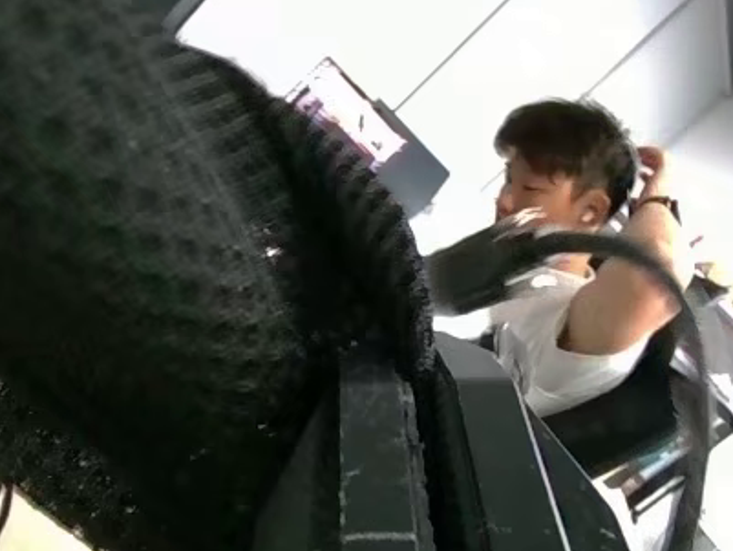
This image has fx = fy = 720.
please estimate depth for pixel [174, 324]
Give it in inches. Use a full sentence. Relative to the camera, pixel [174, 324] sits at a depth of 3.0 inches.
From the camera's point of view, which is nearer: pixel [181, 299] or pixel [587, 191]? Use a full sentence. Of pixel [181, 299] and pixel [587, 191], the lower depth value goes to pixel [181, 299].
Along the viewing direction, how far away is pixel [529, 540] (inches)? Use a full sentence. In this image, the depth of pixel [529, 540] is roughly 2.3 inches.
